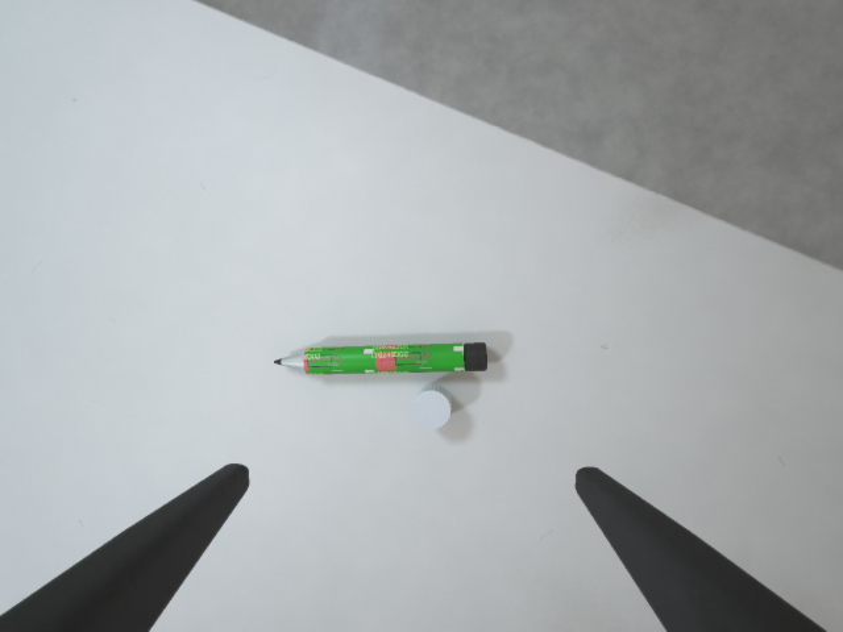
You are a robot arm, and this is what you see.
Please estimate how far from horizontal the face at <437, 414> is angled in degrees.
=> 0
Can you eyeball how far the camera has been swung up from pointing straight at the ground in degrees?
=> 7
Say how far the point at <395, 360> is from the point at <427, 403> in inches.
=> 1.2
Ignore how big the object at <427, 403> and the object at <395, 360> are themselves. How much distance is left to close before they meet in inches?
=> 0.3
